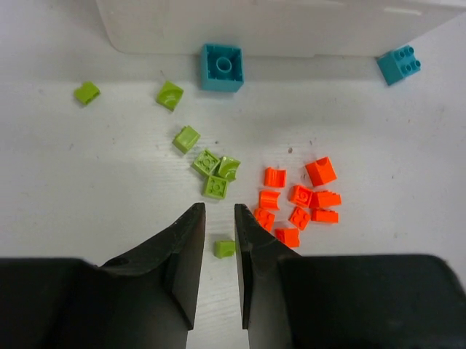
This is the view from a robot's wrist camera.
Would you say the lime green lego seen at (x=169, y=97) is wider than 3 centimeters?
No

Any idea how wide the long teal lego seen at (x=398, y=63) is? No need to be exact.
Approximately 4 centimeters.

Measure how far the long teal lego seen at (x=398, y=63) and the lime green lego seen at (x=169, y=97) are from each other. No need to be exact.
About 25 centimeters, straight-line.

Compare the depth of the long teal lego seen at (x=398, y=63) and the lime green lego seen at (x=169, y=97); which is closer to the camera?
Going with the lime green lego.

